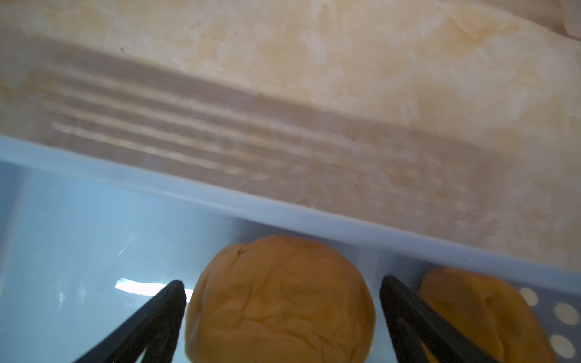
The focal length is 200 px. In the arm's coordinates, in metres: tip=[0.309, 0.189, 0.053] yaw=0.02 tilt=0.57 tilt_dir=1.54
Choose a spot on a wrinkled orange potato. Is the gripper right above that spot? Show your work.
Wrinkled orange potato: at (280, 314)
Going straight down, the gripper lands at: (284, 290)
Offset right in the picture ≈ -0.002 m
Offset up in the picture ≈ -0.004 m
Picture right, in the arm's axes = (cos(yaw), sin(yaw)) = (cos(0.02), sin(0.02)) = (1.000, 0.020)
Picture up, in the arm's axes = (-sin(yaw), cos(yaw)) = (-0.020, 1.000)
Move = offset right × picture right + offset up × picture up = -0.002 × (1.000, 0.020) + (-0.004) × (-0.020, 1.000) = (-0.002, -0.004) m
New position = tip + move = (0.309, 0.189) + (-0.002, -0.004) = (0.307, 0.185) m
Length of the move = √((-0.002)² + (-0.004)²) = 0.004 m
Lined up (within 0.02 m)? 0.004 < 0.02, so yes
